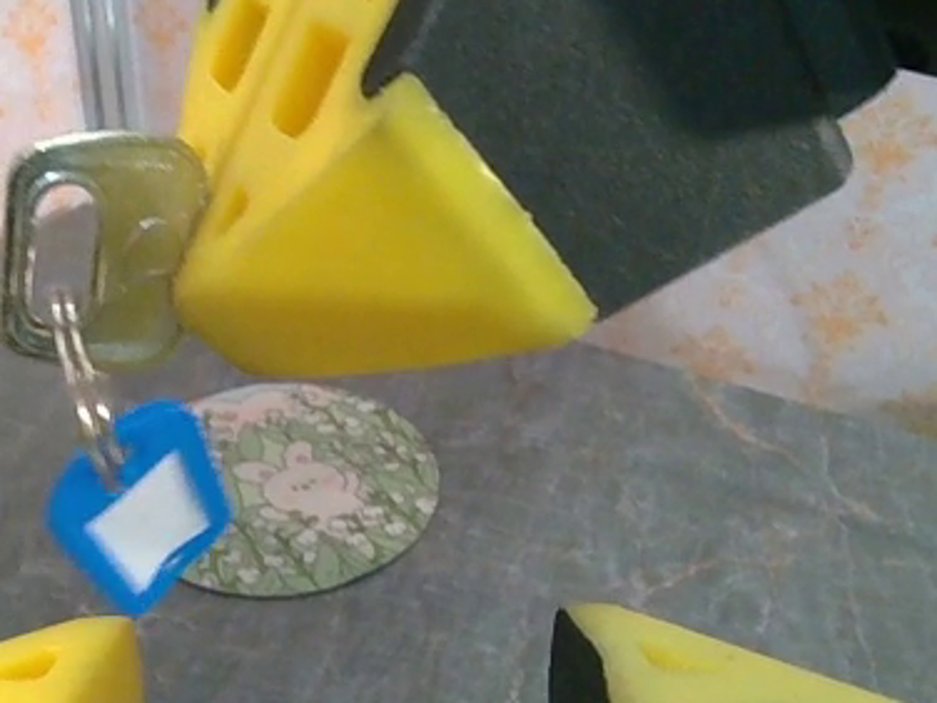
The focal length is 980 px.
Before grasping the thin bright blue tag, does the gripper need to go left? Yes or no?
yes
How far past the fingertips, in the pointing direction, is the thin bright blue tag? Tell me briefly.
Close to 1.6 cm.
